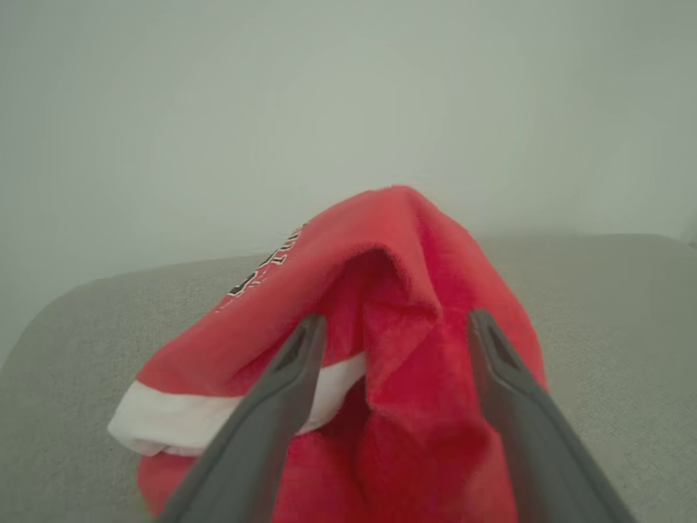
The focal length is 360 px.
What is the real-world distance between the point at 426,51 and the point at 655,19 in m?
0.386

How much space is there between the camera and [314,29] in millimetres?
401

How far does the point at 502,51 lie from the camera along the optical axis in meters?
0.475

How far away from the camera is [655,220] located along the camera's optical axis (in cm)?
74.0

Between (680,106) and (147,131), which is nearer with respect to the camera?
(147,131)

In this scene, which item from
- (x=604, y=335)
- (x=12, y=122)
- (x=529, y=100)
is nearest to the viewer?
(x=604, y=335)

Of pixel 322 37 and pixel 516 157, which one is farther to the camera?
pixel 516 157

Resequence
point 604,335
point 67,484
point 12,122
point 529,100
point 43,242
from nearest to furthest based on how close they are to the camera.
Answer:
point 67,484
point 604,335
point 12,122
point 43,242
point 529,100

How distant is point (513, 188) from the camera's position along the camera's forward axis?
0.637m

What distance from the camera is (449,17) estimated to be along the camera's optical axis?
432mm

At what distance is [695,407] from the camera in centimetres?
21.6

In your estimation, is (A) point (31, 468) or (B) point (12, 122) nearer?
(A) point (31, 468)

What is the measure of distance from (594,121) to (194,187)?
2.141 ft

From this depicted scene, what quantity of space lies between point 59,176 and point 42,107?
0.070 m

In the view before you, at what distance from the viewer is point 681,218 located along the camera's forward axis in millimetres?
747

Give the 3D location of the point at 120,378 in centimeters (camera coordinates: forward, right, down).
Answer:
(23.0, -14.0, 7.3)

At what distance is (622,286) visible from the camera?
33.8 centimetres

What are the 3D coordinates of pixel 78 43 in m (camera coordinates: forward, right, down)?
(0.351, -0.241, -0.194)

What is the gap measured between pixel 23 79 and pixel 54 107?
2.9 centimetres

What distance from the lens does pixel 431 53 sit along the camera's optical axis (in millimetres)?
451

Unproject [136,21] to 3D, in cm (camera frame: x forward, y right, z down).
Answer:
(35.4, -19.1, -21.6)

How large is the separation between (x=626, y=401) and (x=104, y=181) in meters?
0.536

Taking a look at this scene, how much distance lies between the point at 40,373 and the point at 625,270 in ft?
1.744
